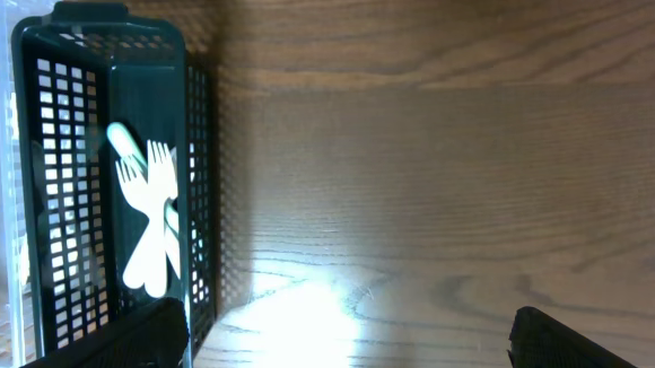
tool tip to the basket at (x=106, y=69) along axis (metres): 0.29
the basket L/R of the jaws: left
